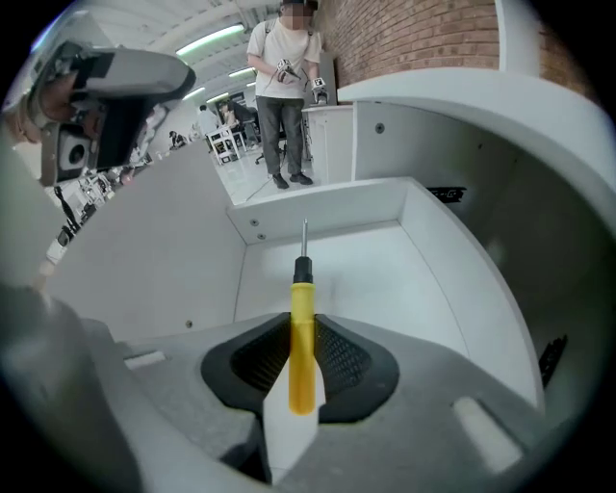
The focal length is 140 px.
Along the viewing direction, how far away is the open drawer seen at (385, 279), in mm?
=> 180 mm.
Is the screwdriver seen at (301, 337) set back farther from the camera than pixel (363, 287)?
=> Nope.
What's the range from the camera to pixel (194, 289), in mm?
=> 126 mm.
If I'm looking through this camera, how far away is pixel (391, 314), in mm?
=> 153 mm.
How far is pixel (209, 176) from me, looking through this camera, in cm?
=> 16.9 cm.
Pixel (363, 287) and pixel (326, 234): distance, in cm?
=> 10.3 cm.
